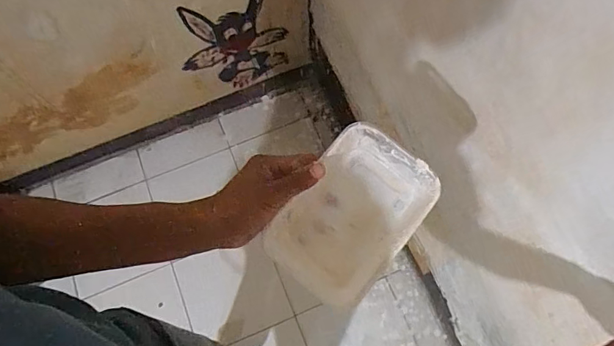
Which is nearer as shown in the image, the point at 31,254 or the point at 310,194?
the point at 31,254

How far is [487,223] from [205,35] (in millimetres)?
849

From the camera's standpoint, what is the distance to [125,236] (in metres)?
0.443

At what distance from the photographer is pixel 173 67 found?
1249mm

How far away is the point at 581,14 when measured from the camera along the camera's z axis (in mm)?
414

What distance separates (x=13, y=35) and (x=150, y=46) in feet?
0.972

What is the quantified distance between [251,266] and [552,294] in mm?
865

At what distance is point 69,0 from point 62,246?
73.2 cm

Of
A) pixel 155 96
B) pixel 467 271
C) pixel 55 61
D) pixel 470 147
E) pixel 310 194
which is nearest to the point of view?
pixel 310 194

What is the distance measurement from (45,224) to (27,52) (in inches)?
30.66

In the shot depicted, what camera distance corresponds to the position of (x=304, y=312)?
52.51 inches

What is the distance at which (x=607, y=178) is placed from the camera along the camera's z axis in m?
0.463

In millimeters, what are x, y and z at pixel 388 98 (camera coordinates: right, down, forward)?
(190, -174, 1061)

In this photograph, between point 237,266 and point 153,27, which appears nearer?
point 153,27

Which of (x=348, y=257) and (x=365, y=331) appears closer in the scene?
(x=348, y=257)

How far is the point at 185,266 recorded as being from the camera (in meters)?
1.347

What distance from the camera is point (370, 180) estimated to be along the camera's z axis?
494 mm

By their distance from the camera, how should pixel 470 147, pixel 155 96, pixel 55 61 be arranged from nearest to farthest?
pixel 470 147 < pixel 55 61 < pixel 155 96

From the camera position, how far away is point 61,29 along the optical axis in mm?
996

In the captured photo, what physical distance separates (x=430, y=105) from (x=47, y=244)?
0.634 metres

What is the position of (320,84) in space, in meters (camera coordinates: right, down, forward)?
(0.044, -0.297, 1.526)

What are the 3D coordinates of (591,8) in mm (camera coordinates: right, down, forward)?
(251, -145, 403)

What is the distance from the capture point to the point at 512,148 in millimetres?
610
